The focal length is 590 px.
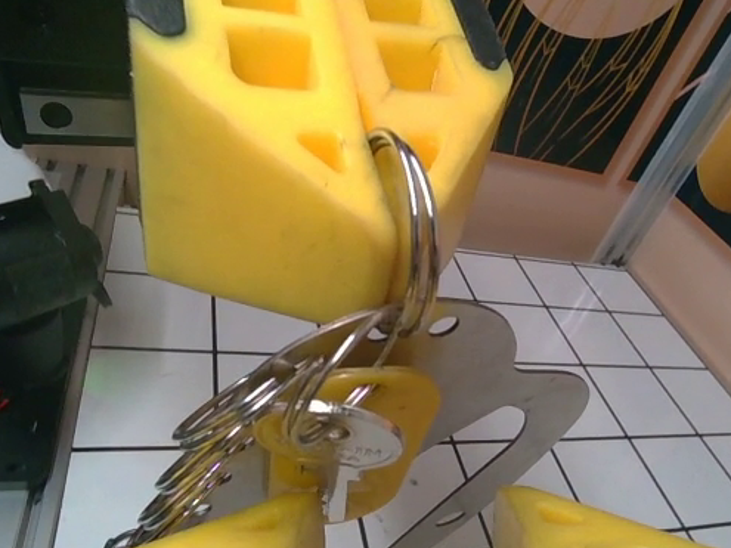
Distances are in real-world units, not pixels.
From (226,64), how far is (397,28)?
2.6 centimetres

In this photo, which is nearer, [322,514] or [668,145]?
[322,514]

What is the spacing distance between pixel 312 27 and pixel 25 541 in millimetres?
391

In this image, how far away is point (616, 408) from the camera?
0.599m

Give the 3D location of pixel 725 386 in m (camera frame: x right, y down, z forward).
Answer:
(0.446, 0.139, 0.690)

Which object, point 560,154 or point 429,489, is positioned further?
point 560,154

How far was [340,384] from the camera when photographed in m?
0.077

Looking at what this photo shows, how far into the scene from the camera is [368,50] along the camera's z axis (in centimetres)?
7.7

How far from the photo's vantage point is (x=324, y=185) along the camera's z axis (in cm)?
6.3

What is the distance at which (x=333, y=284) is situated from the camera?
0.069 meters

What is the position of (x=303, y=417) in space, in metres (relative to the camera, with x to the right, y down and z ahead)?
(-0.008, 0.019, 0.079)

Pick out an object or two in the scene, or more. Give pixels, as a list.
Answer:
- flat steel tag (522, 395)
- keyring (420, 234)

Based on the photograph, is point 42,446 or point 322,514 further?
point 42,446

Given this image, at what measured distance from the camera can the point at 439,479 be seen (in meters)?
0.467

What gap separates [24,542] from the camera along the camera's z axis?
0.351 meters

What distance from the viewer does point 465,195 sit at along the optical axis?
0.254 ft

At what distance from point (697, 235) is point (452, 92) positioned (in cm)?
85.1

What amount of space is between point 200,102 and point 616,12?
0.763 metres
